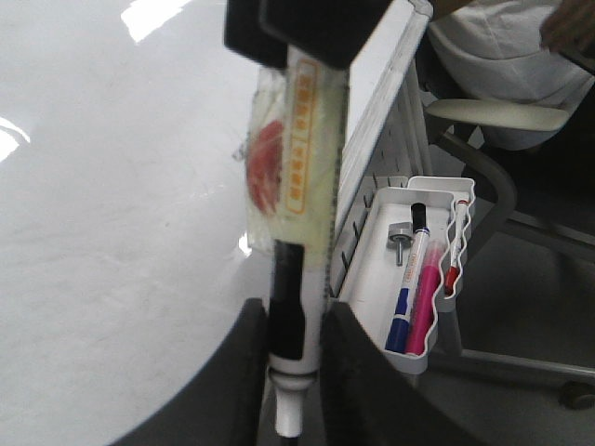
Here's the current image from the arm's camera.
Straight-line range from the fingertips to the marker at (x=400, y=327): 0.30 m.
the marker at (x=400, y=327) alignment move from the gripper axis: 0.09 m to the right and 0.17 m down.
